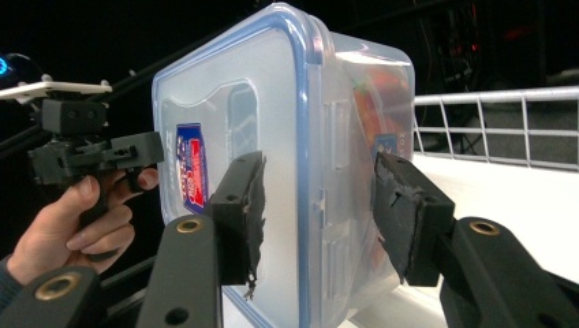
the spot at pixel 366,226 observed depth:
11.2 cm
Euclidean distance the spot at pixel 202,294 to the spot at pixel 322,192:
4.9 cm
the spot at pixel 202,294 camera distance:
4.8 cm
